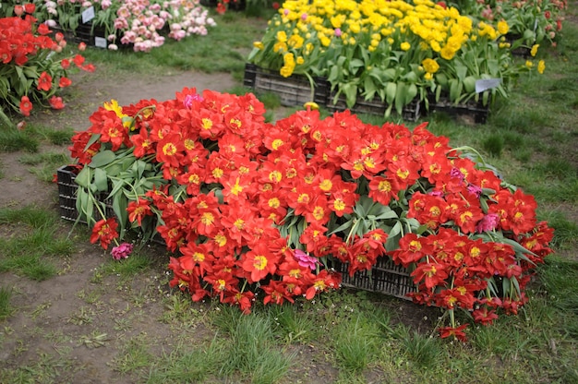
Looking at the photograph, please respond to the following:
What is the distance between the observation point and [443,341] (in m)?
2.86

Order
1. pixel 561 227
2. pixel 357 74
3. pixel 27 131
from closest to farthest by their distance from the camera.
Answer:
pixel 561 227 < pixel 27 131 < pixel 357 74

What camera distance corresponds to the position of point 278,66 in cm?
577

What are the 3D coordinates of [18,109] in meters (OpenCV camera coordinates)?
(-2.20, -0.67, 4.94)

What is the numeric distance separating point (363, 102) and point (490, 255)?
289cm

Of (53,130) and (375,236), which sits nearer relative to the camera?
(375,236)

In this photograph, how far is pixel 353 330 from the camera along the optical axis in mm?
2865

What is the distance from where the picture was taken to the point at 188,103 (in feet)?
11.2

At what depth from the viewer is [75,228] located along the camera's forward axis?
11.7ft

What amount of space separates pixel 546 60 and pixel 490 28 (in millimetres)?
2576

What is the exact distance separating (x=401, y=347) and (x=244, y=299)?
76cm

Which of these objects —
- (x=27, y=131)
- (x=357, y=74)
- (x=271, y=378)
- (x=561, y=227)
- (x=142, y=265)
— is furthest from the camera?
(x=357, y=74)

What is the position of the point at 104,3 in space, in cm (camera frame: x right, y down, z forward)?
(-197, -202, 650)

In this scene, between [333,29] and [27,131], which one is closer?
[27,131]

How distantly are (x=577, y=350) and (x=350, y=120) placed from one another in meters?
1.68

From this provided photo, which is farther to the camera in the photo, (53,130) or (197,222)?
(53,130)

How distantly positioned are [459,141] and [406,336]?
2699 millimetres

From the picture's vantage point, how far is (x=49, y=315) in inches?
113

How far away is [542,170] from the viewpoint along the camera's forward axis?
4.74 m

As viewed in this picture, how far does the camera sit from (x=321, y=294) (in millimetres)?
3127

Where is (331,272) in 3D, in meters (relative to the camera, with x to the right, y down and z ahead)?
(0.22, 0.40, 3.05)

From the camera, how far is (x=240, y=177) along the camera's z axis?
311cm

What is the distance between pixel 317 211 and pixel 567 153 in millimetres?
3028
